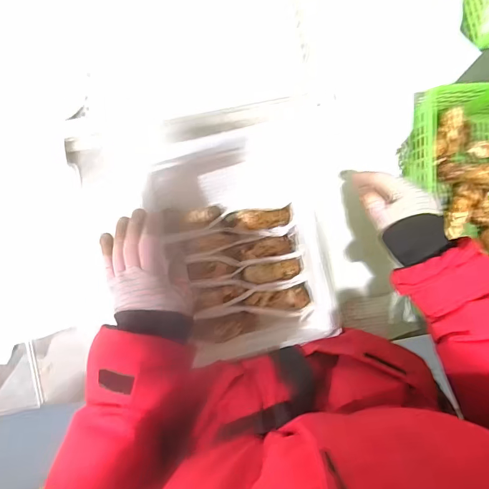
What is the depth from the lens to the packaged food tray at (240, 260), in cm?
53.0
